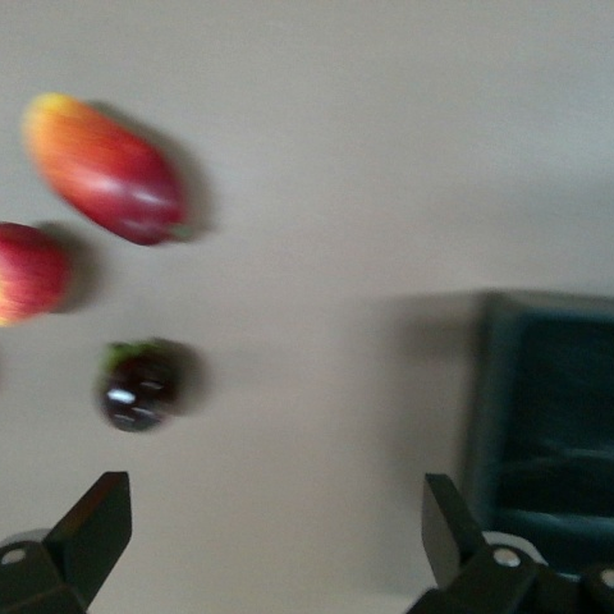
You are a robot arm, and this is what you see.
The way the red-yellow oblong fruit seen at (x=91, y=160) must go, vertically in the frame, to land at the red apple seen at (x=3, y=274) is down.
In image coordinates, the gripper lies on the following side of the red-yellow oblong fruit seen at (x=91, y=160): right.
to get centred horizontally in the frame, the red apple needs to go right.
